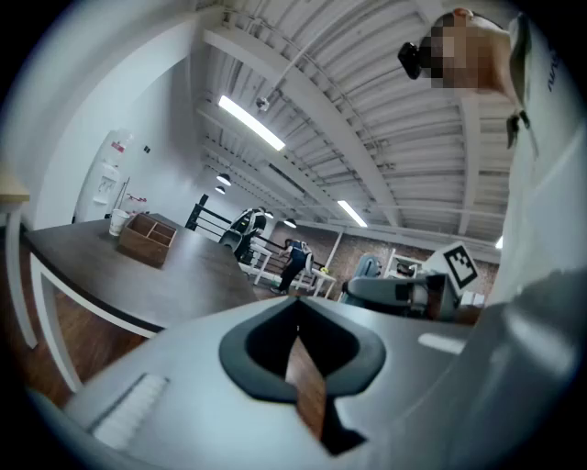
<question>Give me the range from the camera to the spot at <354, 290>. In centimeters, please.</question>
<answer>roughly 15.5 cm</answer>
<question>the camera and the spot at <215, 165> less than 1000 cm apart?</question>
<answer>yes</answer>
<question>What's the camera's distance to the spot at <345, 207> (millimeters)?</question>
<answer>roughly 2920 mm</answer>
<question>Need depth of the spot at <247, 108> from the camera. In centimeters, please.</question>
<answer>roughly 197.5 cm</answer>
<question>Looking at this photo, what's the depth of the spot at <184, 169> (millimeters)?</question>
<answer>roughly 3417 mm</answer>
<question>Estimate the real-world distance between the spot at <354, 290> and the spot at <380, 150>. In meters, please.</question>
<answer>roughly 2.442 m</answer>
